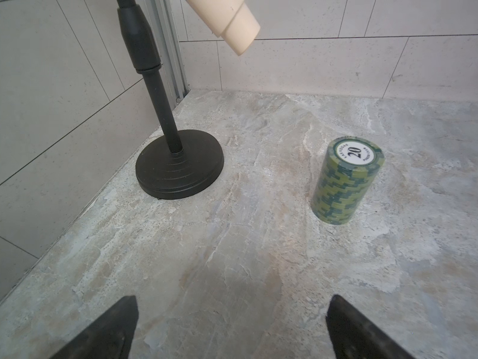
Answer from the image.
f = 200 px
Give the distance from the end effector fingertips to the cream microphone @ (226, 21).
roughly 17.0 cm

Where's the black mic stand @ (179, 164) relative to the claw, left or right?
left

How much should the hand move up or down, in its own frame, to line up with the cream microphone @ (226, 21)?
up: 12.3 cm

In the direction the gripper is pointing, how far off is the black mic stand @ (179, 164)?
roughly 16.8 cm

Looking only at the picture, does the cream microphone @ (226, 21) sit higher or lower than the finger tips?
higher

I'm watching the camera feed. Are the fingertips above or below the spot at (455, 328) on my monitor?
above

